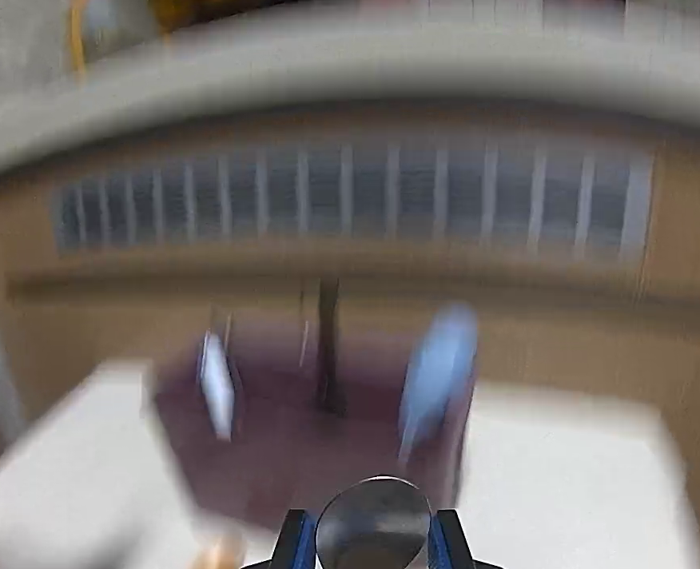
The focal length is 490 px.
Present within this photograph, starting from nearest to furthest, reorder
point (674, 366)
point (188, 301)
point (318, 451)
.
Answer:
point (318, 451) → point (674, 366) → point (188, 301)

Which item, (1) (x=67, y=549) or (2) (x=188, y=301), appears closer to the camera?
(1) (x=67, y=549)

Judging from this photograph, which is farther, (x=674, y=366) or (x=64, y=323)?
(x=64, y=323)

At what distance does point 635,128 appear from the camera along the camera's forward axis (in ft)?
1.012

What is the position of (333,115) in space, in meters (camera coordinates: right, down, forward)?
(-0.014, -0.134, 0.373)

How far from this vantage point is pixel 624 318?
13.92 inches

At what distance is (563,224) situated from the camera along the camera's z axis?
34.7cm

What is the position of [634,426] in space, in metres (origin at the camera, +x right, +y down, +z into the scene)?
(0.250, 0.112, 0.365)

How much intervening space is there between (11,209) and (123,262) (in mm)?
201

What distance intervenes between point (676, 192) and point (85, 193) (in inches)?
21.23

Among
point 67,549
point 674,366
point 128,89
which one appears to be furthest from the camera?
point 128,89

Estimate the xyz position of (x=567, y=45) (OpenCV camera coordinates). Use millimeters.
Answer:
(141, -171, 285)

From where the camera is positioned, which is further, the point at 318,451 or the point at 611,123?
the point at 611,123

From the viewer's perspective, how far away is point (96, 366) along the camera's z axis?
537 mm

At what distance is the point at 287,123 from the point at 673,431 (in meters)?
0.424

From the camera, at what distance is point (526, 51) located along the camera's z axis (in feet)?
0.970

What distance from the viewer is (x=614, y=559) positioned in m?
0.239

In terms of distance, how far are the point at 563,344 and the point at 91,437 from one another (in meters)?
0.431

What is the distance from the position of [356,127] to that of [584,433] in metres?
0.307

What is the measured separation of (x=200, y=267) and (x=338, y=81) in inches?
8.40

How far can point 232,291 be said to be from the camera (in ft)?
1.492

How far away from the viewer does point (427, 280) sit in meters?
0.395

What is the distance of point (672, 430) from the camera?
0.360m
